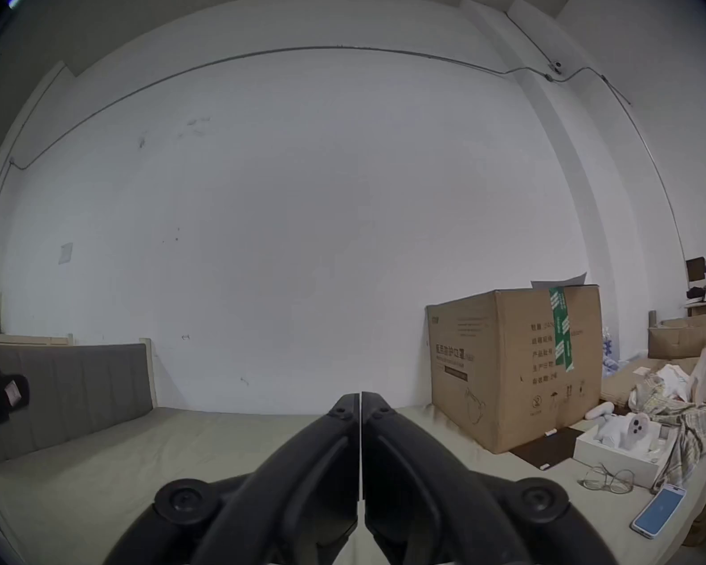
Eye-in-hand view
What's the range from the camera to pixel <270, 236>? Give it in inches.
It's about 49 in away.
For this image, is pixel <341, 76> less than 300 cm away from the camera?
Yes
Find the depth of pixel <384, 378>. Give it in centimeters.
117 cm from the camera.
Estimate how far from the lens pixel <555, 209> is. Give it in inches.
It's 58 in away.
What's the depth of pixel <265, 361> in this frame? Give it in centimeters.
About 115 cm from the camera.
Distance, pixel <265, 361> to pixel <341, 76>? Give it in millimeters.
Just about 2005 mm.
